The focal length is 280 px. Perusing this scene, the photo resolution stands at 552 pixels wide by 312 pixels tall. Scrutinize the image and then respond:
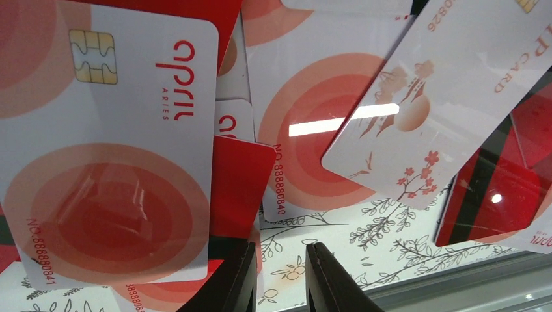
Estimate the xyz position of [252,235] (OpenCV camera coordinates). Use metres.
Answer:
(-0.009, 0.028, 0.099)

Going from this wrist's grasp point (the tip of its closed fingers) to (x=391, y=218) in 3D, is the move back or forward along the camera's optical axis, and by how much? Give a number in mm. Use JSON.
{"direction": "forward", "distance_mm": 17}

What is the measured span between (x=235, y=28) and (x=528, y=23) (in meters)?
0.087

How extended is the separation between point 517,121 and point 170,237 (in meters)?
0.129

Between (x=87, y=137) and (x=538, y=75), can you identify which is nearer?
(x=87, y=137)

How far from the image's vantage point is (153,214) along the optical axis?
0.277ft

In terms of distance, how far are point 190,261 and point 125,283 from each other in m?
0.023

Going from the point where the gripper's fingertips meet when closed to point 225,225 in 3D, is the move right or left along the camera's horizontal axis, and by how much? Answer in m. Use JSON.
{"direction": "left", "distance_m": 0.019}

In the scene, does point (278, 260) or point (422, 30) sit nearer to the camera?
point (422, 30)

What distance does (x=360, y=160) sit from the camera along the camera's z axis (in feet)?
0.308

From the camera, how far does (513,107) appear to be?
0.322 feet

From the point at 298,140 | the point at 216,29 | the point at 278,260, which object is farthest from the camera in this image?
the point at 278,260

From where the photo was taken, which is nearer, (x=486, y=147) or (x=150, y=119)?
(x=150, y=119)

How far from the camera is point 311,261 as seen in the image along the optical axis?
0.086m

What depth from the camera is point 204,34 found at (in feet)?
0.214

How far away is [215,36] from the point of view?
0.216ft

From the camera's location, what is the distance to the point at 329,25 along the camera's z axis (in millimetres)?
72

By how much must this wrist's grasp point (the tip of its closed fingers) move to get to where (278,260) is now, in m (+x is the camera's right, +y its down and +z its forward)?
(-0.001, 0.007, 0.014)

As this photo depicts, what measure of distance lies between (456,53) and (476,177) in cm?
5.5

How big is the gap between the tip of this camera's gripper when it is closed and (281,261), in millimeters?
16

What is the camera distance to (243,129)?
0.263 ft

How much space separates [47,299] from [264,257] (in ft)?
0.240

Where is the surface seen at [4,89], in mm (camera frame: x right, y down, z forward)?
(-61, -15, 62)

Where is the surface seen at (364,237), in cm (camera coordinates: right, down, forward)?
(3.5, 3.3, 11.4)

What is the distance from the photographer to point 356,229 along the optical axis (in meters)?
0.111

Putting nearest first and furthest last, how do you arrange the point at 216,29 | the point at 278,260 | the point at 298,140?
the point at 216,29 < the point at 298,140 < the point at 278,260
